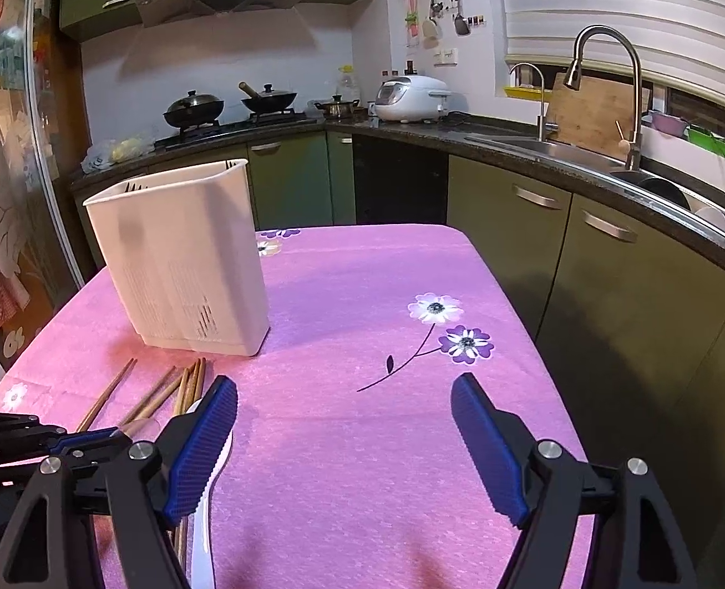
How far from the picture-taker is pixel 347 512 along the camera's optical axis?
171 millimetres

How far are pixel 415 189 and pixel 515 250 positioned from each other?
0.440m

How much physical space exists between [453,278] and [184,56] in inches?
81.57

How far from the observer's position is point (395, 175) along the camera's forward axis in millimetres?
1173

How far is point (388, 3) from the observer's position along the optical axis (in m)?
1.419

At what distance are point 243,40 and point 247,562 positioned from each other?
2.301 metres

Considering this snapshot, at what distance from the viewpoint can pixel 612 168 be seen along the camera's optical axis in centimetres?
69.4

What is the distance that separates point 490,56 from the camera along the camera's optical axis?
1.174 meters

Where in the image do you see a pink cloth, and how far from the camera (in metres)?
(371,456), 0.204 metres

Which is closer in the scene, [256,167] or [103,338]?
[103,338]

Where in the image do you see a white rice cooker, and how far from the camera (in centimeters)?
(412, 98), 122.8 centimeters

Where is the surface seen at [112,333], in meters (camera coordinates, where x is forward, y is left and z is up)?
(0.313, 0.283, -0.044)

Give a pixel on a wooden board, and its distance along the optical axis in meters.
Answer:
(593,112), 0.856 meters

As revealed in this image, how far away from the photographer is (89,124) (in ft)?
4.359

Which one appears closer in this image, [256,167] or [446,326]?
[446,326]

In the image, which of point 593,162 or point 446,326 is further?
point 593,162

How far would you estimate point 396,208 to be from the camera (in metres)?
1.237

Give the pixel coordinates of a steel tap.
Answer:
[637, 95]

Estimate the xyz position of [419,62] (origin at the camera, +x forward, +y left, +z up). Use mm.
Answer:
(1547, -334, 1265)

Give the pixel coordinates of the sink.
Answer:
[537, 146]

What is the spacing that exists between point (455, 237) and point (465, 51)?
4.482 ft

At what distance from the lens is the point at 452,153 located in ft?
2.883
